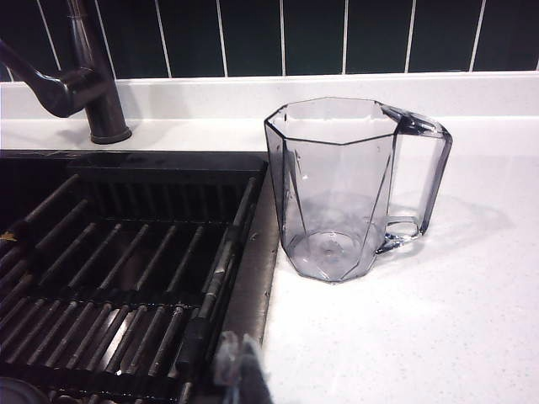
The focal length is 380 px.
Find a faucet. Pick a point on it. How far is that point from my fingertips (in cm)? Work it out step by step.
Where the fingertips would meet: pixel (238, 349), depth ~ 9.6 cm
Faucet: pixel (87, 87), depth ~ 41.9 cm
Forward = object depth - fingertip depth = 41.9 - 9.6 = 32.3 cm
Right of the fingertips ~ -19.5 cm
Down from the fingertips ~ -16.0 cm
Straight-line distance = sqrt(forward**2 + right**2 + down**2) = sqrt(32.3**2 + (-19.5)**2 + (-16.0)**2) = 41.0 cm
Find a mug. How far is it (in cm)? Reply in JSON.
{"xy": [333, 146], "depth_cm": 19.3}
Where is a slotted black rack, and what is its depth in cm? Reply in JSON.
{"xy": [119, 268], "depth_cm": 37.3}
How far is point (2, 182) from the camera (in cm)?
45.8
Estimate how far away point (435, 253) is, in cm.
27.2
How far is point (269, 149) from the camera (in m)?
0.233
